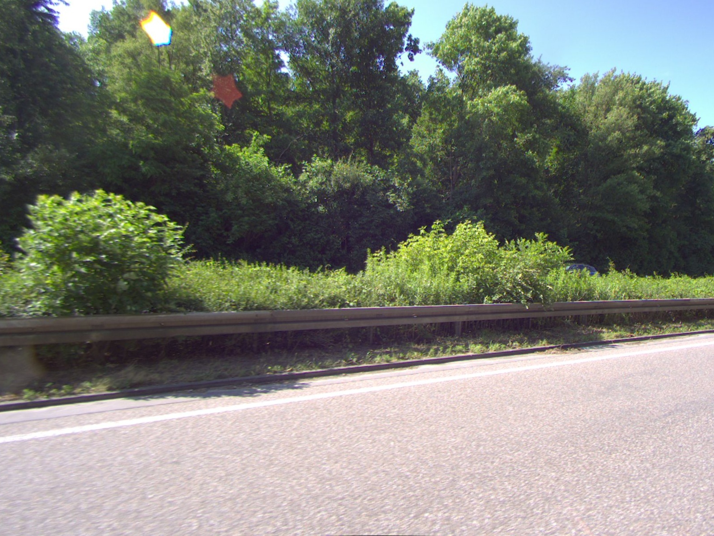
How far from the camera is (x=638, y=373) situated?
6.26 m

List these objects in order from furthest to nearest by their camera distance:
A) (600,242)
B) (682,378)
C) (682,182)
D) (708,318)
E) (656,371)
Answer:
(682,182) > (600,242) > (708,318) > (656,371) > (682,378)

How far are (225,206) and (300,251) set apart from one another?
4.46 m

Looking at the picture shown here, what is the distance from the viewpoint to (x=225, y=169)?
25.1m

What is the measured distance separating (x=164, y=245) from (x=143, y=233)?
35cm

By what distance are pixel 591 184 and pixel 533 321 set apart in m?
32.4

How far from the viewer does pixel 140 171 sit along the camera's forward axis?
23.2m

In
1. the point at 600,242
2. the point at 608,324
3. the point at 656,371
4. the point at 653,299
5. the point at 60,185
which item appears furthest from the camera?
the point at 600,242

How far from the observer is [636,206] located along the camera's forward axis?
3745 centimetres

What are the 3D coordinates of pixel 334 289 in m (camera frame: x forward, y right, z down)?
(7.67, -0.39, 0.36)

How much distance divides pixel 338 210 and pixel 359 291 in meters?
18.0

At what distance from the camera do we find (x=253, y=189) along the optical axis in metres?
23.0

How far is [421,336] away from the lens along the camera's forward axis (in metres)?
8.10

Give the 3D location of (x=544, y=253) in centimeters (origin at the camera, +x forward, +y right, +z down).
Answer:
(1126, 492, -36)

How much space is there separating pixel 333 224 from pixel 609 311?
1644 centimetres

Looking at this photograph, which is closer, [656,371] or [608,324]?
[656,371]

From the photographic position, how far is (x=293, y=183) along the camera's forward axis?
982 inches

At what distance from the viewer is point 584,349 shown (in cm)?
806

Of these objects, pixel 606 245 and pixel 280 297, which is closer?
pixel 280 297

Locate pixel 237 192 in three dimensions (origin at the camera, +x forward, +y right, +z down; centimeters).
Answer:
(2169, -578, -352)

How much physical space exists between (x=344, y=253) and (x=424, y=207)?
6.01 meters

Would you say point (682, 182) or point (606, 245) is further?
point (682, 182)

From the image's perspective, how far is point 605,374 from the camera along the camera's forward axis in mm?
6218
